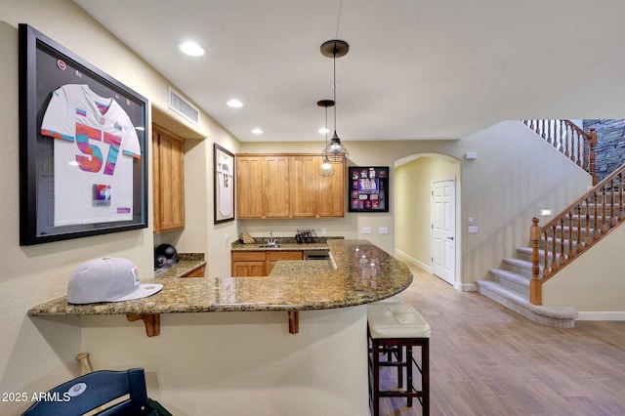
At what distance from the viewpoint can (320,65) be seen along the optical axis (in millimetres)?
2301

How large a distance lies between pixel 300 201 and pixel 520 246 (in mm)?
4040

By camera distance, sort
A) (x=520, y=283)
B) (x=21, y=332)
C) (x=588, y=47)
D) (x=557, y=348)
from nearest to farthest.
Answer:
1. (x=21, y=332)
2. (x=588, y=47)
3. (x=557, y=348)
4. (x=520, y=283)

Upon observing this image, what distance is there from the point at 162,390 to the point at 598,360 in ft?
13.1

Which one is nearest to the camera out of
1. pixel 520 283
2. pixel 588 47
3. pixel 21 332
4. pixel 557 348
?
pixel 21 332

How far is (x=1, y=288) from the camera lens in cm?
119

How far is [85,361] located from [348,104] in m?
3.12

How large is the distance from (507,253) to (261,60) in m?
5.18

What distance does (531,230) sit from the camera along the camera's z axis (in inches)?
153

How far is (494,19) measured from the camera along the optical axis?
5.72 ft

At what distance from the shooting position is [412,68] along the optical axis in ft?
7.77

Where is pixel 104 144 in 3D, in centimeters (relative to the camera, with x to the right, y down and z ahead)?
(-126, -39, 167)

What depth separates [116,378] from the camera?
4.09ft

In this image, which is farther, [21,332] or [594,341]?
[594,341]

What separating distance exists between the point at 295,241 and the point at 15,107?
13.2ft

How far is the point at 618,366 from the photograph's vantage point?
270cm

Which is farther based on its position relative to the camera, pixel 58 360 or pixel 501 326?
pixel 501 326

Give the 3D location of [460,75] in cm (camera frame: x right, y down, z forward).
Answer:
(135, -120, 251)

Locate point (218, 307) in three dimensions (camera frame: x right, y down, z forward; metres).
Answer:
(-0.45, 0.48, 1.33)

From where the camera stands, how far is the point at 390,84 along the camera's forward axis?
2670 mm

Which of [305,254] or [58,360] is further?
[305,254]

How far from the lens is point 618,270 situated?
3746 millimetres

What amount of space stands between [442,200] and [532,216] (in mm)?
1490
